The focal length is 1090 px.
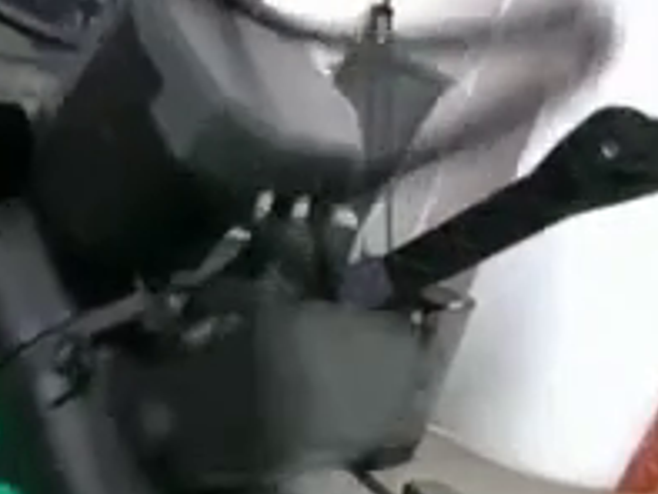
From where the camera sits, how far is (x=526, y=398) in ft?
11.489

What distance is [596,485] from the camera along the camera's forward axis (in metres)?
3.442

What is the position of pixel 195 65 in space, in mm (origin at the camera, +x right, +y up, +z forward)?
(-32, 43, 257)

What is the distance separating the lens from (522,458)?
3.514 m

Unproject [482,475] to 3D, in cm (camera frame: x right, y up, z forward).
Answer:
(43.7, -68.0, 334.5)

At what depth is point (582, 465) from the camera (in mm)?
3457

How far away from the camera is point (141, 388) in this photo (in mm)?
261

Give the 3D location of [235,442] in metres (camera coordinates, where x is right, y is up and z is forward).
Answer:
(-0.021, -0.044, 0.247)

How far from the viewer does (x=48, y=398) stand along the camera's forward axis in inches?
10.50

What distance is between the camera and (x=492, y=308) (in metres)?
3.512

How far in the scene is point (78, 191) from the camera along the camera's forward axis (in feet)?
0.937

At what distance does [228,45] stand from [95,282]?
7.3cm

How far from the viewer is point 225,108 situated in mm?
253
